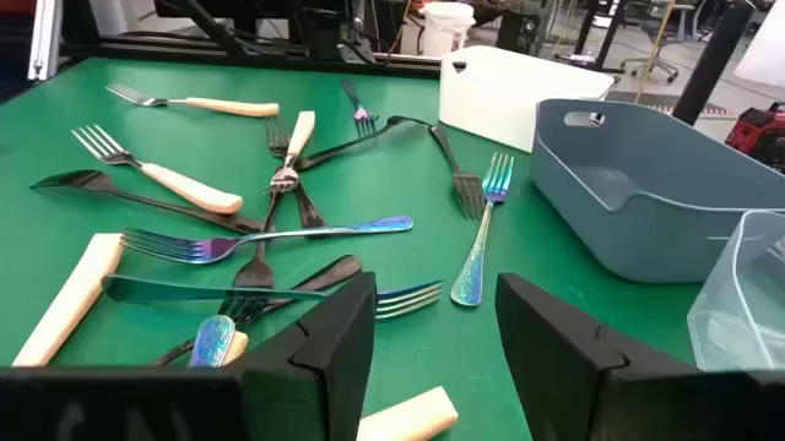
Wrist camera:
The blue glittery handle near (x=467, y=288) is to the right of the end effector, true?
yep
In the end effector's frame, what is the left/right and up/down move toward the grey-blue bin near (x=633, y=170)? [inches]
9.6 inches to the right; 1.6 inches down
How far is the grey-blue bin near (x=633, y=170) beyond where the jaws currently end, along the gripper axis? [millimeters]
325 millimeters
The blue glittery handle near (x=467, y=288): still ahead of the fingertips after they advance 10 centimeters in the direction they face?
yep
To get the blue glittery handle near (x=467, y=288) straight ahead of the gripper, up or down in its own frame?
down
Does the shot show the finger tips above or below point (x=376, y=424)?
above
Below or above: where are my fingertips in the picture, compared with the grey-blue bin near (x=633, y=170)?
below
